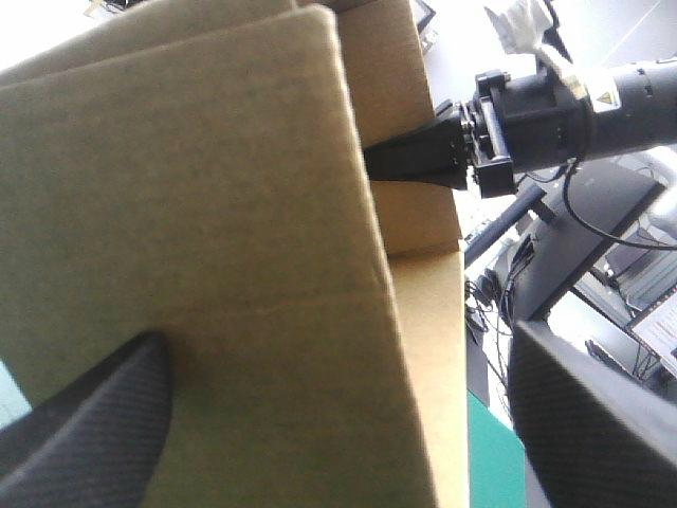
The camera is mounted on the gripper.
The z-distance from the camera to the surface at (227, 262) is eleven centimetres.
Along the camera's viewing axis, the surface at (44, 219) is eleven centimetres out.
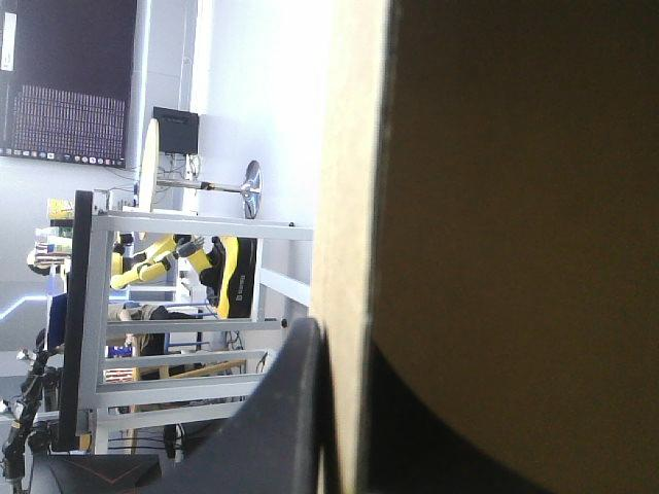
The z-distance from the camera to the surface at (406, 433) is seven centimetres.
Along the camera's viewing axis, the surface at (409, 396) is eight centimetres out.
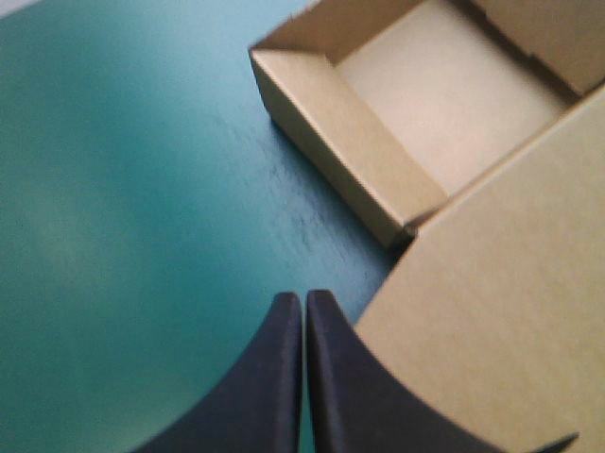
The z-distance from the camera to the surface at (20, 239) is forty-two centimetres.
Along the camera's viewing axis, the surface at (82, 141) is forty-four centimetres out.
